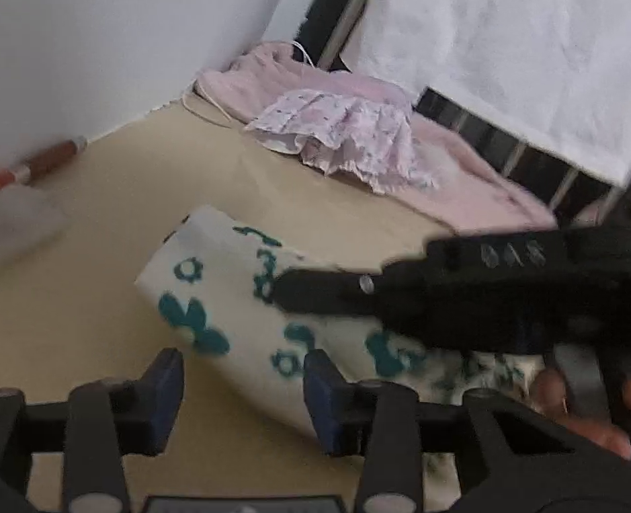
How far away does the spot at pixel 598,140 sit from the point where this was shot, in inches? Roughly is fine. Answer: 31 in, roughly.
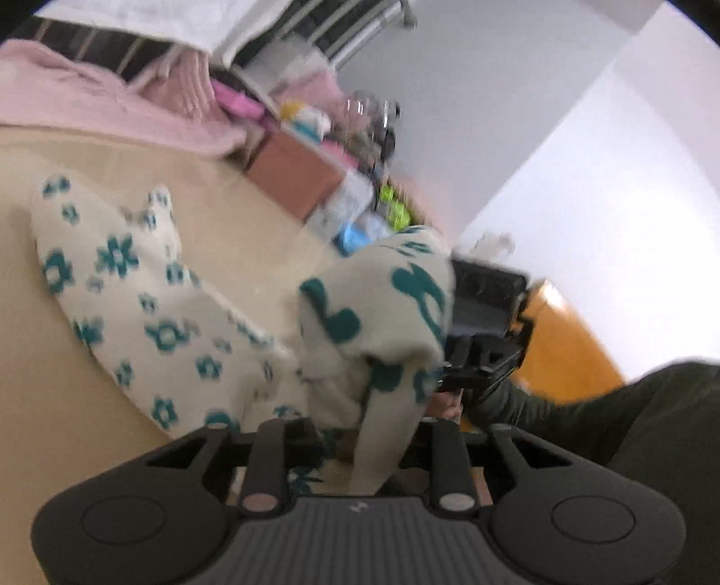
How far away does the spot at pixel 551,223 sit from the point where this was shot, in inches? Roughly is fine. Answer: 56 in, roughly.
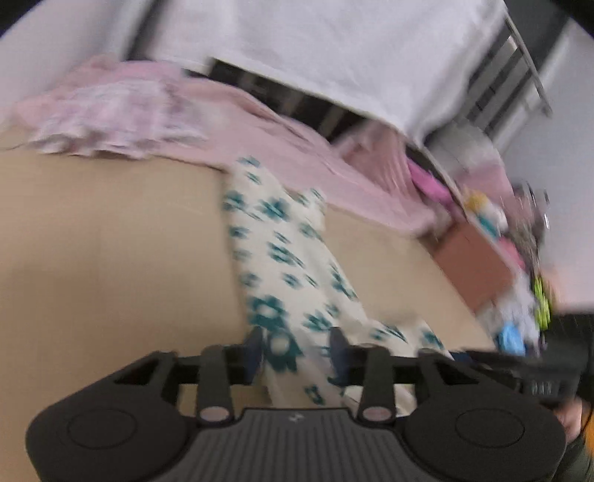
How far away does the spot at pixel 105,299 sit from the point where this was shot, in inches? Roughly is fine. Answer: 6 in, roughly.
